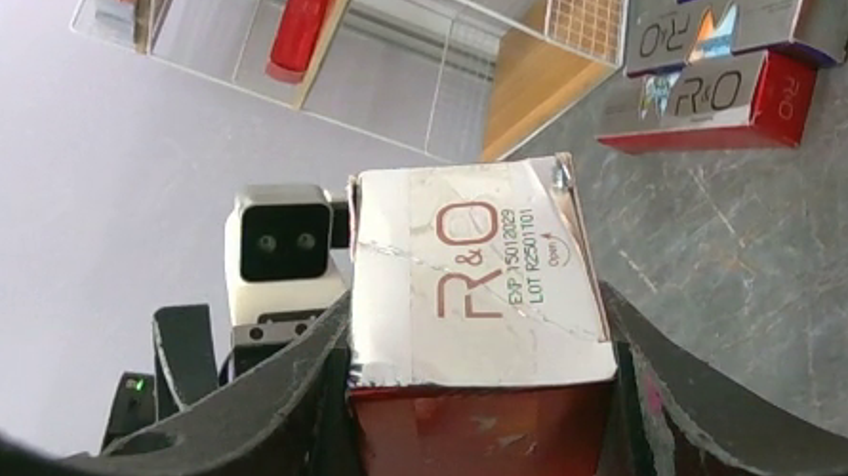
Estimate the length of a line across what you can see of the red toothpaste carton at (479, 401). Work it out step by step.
Actual size ~ 3.7 cm
Edge pixels: (351, 401), (606, 401)
Size in pixels = 606 - 351 = 255 px
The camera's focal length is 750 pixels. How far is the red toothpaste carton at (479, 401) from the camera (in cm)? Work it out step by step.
Distance = focal length * actual size / size in pixels = 750 * 3.7 / 255 = 10.9 cm
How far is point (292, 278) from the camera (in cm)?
35.3
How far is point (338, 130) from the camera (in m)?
0.948
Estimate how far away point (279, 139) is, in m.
0.917
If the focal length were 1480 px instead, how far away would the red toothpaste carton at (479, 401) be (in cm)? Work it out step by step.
Distance = focal length * actual size / size in pixels = 1480 * 3.7 / 255 = 21.5 cm
